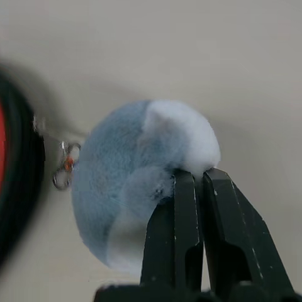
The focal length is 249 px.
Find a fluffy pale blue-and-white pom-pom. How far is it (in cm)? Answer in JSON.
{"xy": [138, 182], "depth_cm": 8.6}
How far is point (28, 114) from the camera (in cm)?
16.4
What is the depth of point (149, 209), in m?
0.083
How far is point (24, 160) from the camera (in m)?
0.152
